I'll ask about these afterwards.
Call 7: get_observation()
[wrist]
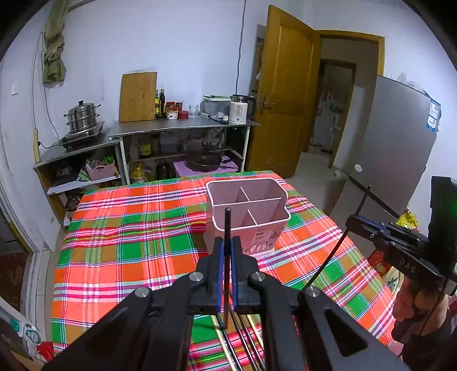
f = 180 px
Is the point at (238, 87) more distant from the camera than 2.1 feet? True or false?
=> True.
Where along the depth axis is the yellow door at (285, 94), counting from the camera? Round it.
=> Approx. 5 feet.
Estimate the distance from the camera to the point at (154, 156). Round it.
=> Approx. 5 feet.
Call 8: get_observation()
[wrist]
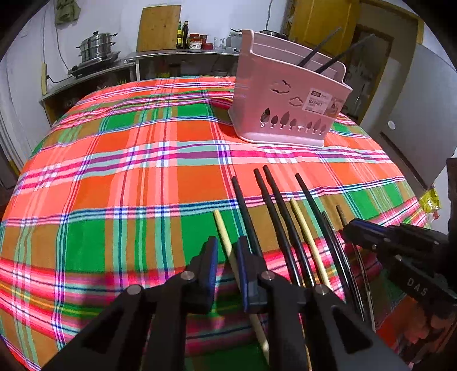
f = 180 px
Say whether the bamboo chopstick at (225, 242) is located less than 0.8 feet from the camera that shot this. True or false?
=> True.
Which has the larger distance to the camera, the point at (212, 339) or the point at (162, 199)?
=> The point at (162, 199).
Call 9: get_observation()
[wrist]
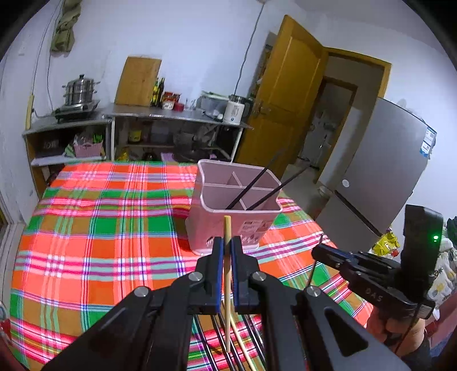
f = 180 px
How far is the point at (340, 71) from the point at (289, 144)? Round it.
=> Approx. 7 feet.
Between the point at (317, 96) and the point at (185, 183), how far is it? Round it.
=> Approx. 11 feet.
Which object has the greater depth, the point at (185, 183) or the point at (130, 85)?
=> The point at (130, 85).
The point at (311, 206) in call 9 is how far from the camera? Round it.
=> Approx. 7 feet.
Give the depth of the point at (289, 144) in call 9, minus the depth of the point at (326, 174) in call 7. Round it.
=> -2 feet.
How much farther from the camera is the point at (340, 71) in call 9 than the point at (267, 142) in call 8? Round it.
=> 6 feet.
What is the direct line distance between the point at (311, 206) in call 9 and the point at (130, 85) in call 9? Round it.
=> Approx. 8 feet.
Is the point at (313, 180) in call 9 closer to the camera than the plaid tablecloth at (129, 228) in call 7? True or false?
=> False.
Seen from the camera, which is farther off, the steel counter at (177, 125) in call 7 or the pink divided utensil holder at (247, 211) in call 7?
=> The steel counter.
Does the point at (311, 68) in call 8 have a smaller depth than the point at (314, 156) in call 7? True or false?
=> True.
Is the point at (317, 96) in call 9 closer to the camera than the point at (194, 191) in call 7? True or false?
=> False.
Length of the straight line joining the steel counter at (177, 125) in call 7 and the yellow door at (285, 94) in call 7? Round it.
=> Approx. 4 feet.
